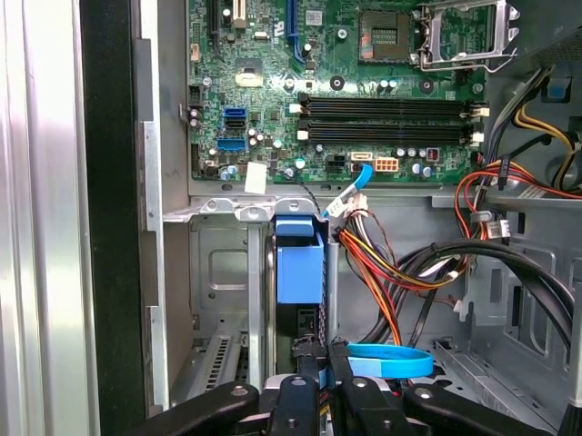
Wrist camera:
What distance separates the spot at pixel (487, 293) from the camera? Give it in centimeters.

Maybe 27.8 centimeters.

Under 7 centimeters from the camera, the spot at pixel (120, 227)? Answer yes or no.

no

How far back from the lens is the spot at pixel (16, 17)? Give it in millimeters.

Approximately 299 millimeters.

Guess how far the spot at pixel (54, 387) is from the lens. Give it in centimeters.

32.5 centimeters from the camera.

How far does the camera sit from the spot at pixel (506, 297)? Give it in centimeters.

The camera is 27.7 centimeters from the spot at pixel (506, 297).

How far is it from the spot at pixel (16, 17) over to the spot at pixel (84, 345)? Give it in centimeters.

That's roughly 28.8 centimeters.

